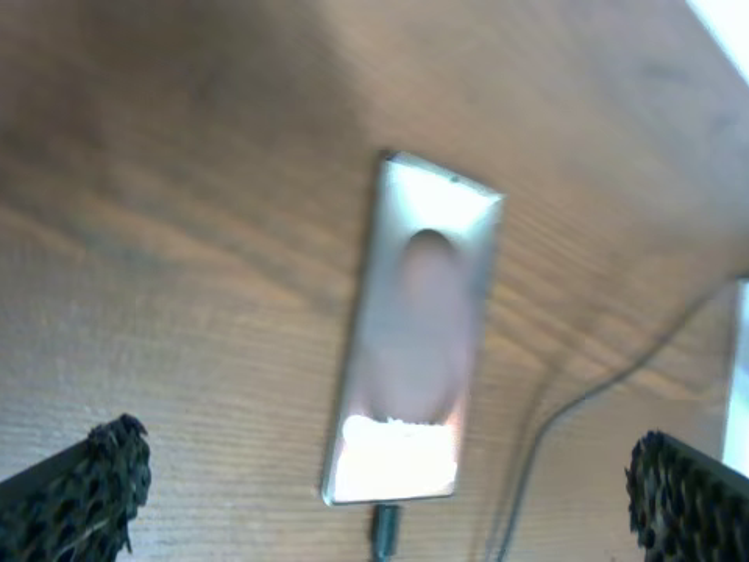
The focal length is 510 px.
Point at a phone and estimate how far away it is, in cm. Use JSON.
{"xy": [394, 451], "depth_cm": 24.2}
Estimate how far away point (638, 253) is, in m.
0.395
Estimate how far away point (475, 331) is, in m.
0.285
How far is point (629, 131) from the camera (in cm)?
38.3
